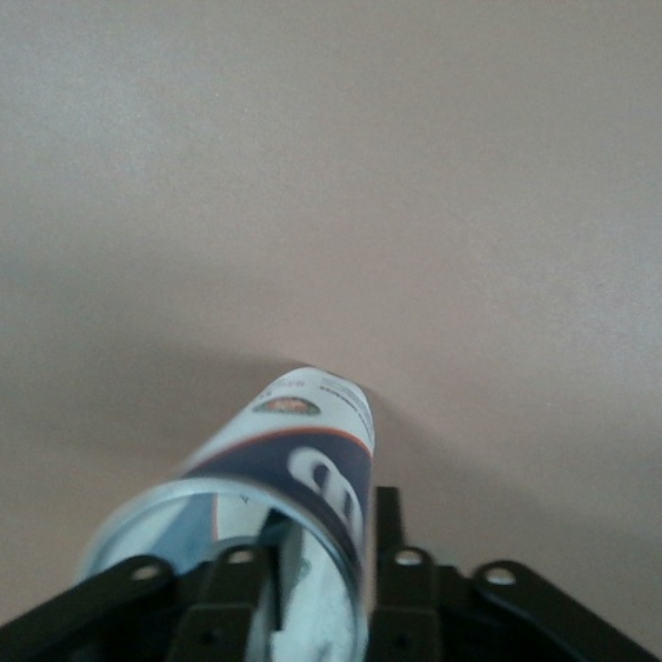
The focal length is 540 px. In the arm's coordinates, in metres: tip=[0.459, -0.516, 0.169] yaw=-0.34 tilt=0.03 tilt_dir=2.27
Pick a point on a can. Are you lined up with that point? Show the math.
Can: at (299, 444)
Spot straight below the gripper: (337, 539)
Offset right in the image: about -0.013 m
Offset up in the image: about 0.025 m
Image right, in the arm's axes = (cos(yaw), sin(yaw)) = (cos(-0.34), sin(-0.34)) = (0.943, -0.333)
Image up, in the arm's axes = (-sin(yaw), cos(yaw)) = (0.333, 0.943)
Move = offset right * image right + offset up * image up = -0.013 * (0.943, -0.333) + 0.025 * (0.333, 0.943) = (-0.004, 0.028) m
Goal = tip + move = (0.459, -0.516) + (-0.004, 0.028) = (0.455, -0.488) m
Length of the move = sqrt((-0.004)^2 + 0.028^2) = 0.028 m
Lined up (within 0.02 m)? 0.028 >= 0.02, so no
